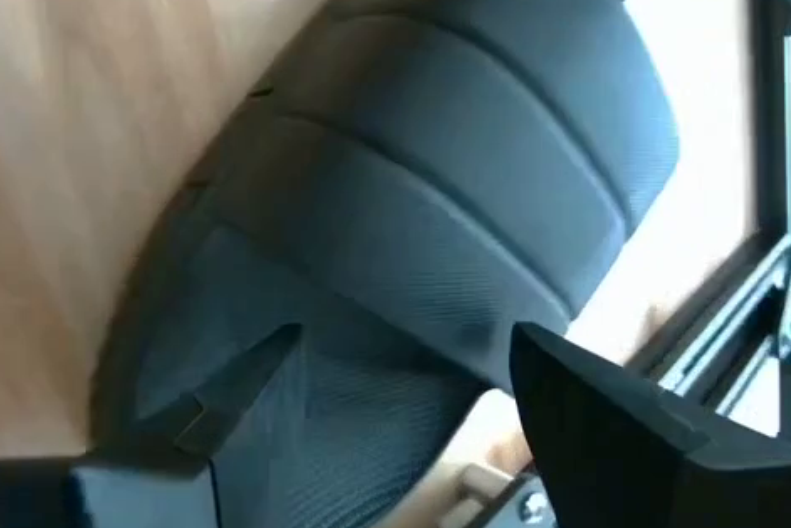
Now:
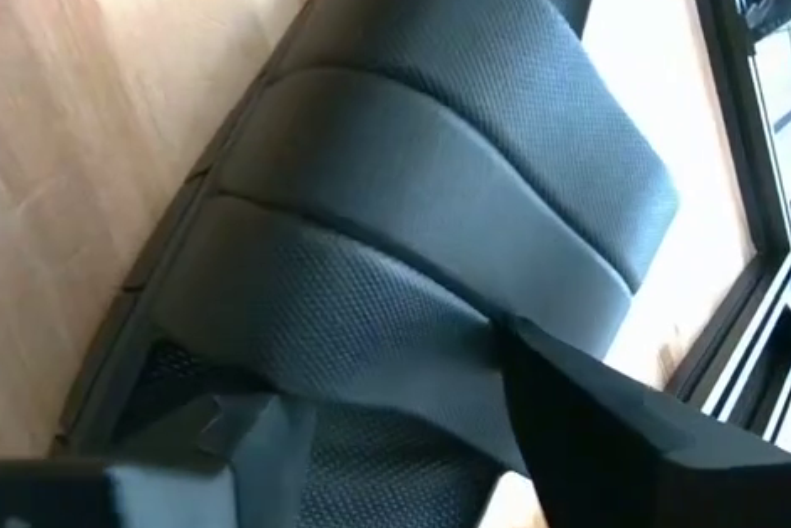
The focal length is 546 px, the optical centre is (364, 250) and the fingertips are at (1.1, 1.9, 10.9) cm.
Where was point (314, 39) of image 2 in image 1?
out of view
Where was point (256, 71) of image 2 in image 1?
[318, 7]
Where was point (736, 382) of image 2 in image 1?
[711, 346]
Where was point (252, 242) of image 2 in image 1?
[308, 161]
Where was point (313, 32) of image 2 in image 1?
out of view
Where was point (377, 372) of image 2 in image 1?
[389, 286]
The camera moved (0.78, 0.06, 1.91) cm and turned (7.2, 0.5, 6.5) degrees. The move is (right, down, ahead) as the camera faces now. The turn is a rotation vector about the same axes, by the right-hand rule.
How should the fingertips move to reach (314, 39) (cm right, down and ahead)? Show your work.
In image 1: out of view, so can't triangulate
Depth by eye ≈ 11.5 cm
Right of the camera = (x - centre x) * depth / focal length = (314 - 364) * 11.5 / 546 = -1.1 cm
Down from the camera = (y - centre y) * depth / focal length = (39 - 250) * 11.5 / 546 = -4.4 cm
Offset = (right, down, depth) - fingertips = (-1.1, -4.4, 11.5) - (1.1, 1.9, 10.9) = (-2.2, -6.3, 0.6) cm
Between the fingers? no
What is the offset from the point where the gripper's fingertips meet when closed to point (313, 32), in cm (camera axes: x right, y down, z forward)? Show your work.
In image 1: out of view, so can't triangulate
Depth by eye ≈ 11.7 cm
Right of the camera = (x - centre x) * depth / focal length = (313 - 364) * 11.7 / 546 = -1.1 cm
Down from the camera = (y - centre y) * depth / focal length = (32 - 250) * 11.7 / 546 = -4.7 cm
Offset = (right, down, depth) - fingertips = (-1.1, -4.7, 11.7) - (1.1, 1.9, 10.9) = (-2.2, -6.6, 0.8) cm
Between the fingers? no
